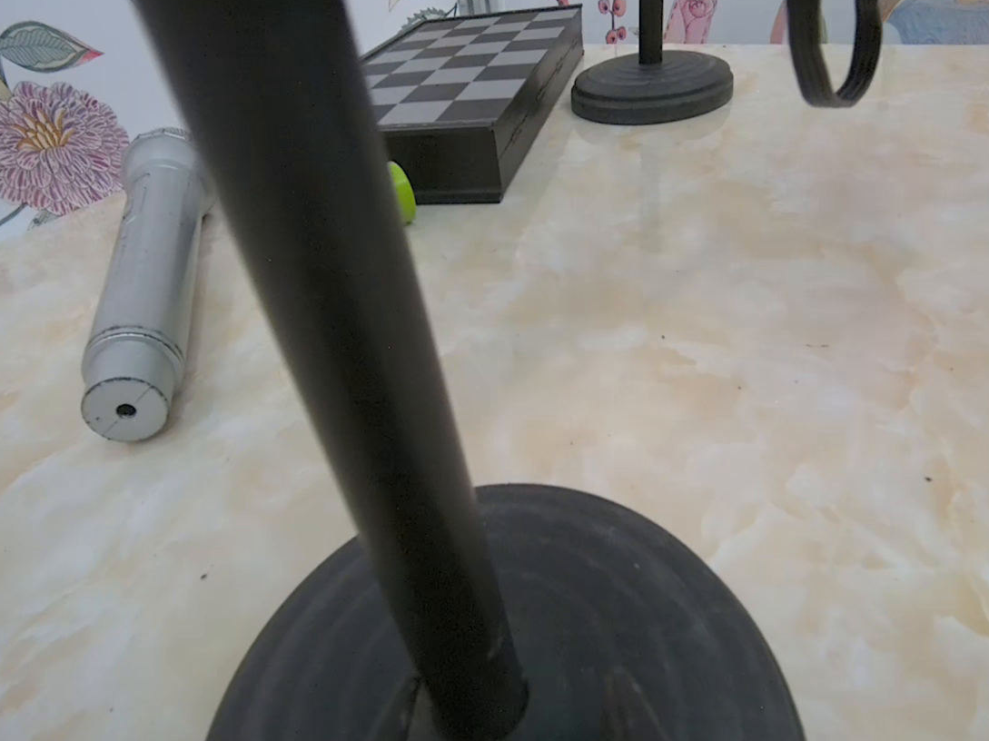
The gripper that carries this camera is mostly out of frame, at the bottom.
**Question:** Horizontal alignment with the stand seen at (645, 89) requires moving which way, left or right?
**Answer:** Right.

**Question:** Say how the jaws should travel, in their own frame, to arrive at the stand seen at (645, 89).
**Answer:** Right by 3.3 in, then up by 2.3 in, then forward by 14.9 in.

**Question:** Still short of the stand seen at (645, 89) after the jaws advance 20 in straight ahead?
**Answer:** No.

